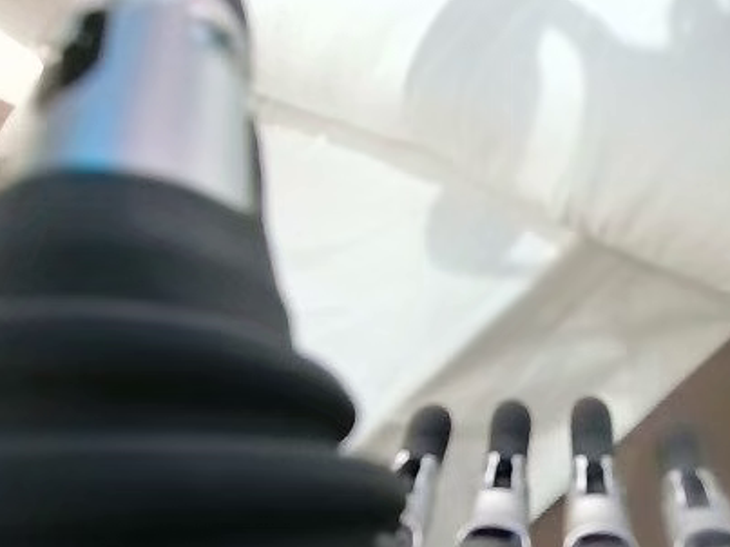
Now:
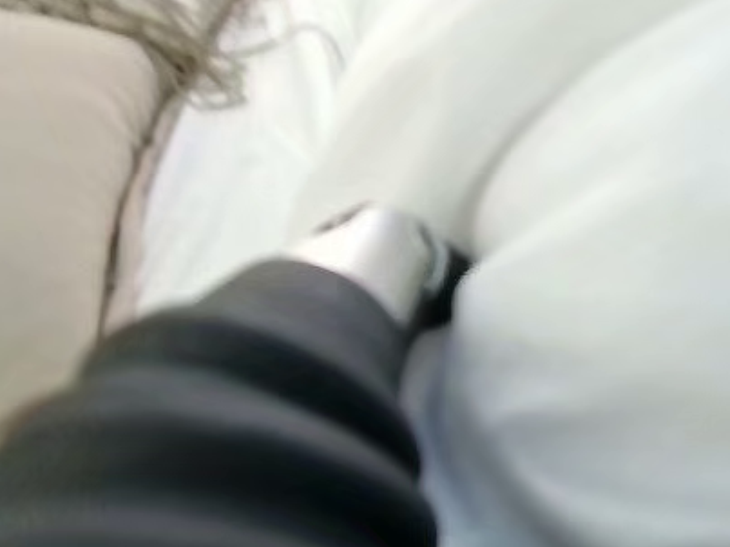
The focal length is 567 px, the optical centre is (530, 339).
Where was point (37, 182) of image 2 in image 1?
out of view
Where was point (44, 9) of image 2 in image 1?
out of view
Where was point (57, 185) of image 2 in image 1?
out of view
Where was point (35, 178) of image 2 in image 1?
out of view
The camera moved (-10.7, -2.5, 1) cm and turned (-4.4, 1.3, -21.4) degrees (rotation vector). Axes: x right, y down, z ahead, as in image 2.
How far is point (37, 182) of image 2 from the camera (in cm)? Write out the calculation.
Match in image 1: out of view, so can't triangulate
Estimated depth ≈ 58.6 cm
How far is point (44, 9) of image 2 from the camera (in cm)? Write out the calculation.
Match in image 1: out of view, so can't triangulate
Estimated depth ≈ 82.4 cm
